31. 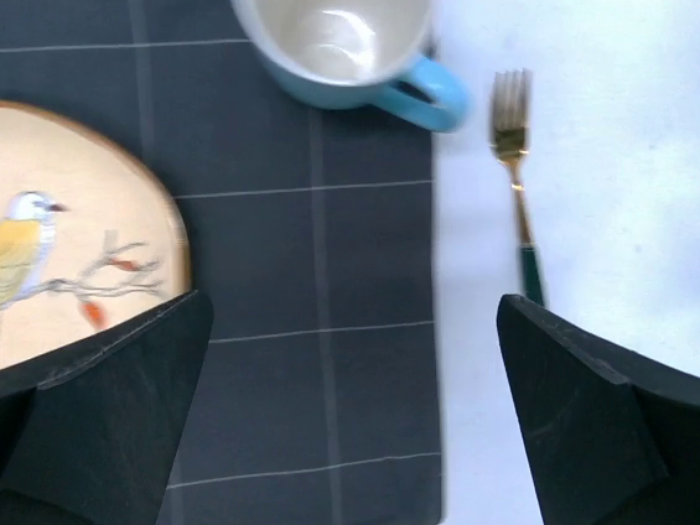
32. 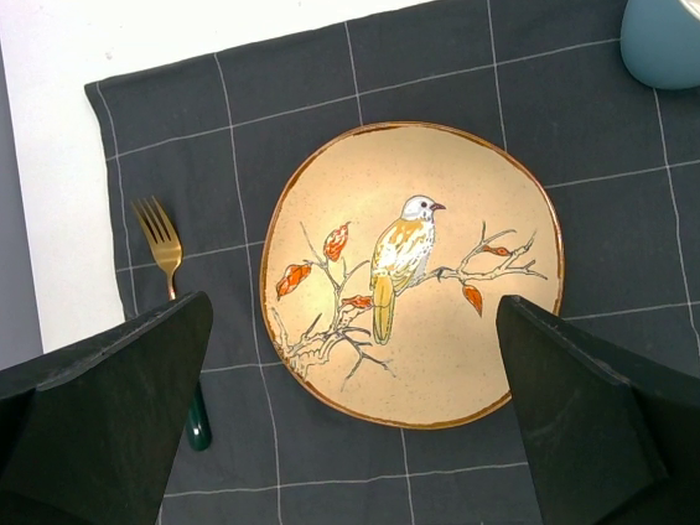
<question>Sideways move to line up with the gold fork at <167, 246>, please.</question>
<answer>Roughly 14.9 cm left for the gold fork at <167, 246>.</answer>
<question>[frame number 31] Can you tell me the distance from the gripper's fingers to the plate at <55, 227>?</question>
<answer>It measures 21.3 cm.</answer>
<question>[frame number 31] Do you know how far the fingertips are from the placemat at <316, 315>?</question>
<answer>Estimated at 15.3 cm.</answer>
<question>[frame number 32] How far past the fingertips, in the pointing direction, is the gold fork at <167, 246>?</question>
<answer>14.9 cm more.</answer>
